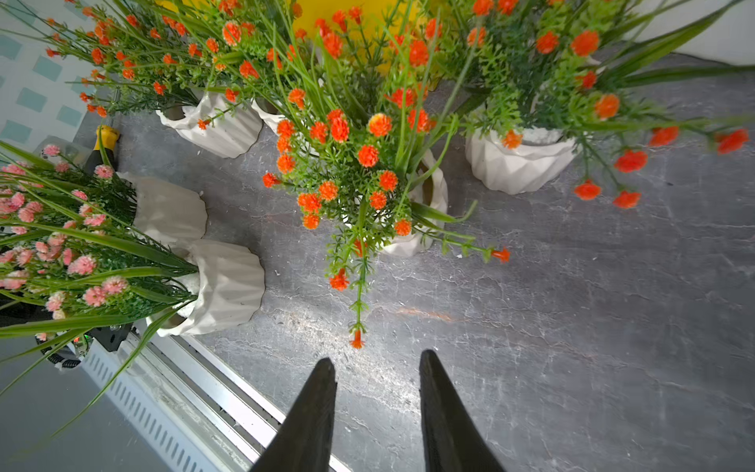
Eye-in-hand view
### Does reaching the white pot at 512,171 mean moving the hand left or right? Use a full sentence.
From the hand's current position, the white pot at 512,171 is to the right.

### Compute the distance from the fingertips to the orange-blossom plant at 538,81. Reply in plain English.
Straight-line range from the fingertips to the orange-blossom plant at 538,81: 15 centimetres.

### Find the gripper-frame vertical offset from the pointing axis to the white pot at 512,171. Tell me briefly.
Go 3 centimetres up.

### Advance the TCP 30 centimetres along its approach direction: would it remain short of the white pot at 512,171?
no

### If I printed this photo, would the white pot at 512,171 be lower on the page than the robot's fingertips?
No.

